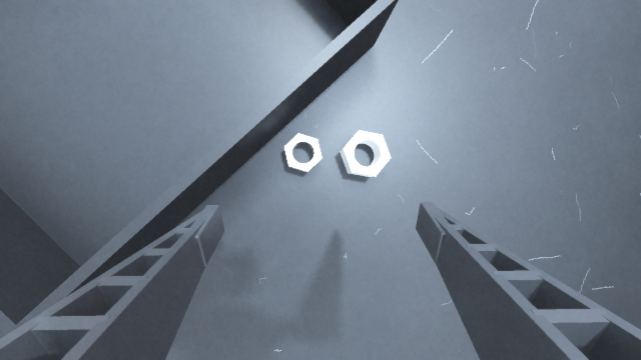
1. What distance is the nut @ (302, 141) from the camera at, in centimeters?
19.6 centimeters or so.
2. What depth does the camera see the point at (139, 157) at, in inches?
Roughly 7.7 inches from the viewpoint.
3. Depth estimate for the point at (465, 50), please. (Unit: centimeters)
About 22.3 centimeters.
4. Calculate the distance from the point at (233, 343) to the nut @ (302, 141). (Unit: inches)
6.5 inches or so.
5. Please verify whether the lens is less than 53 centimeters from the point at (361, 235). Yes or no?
Yes.
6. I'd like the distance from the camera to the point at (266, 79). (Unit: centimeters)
It's 20.5 centimeters away.
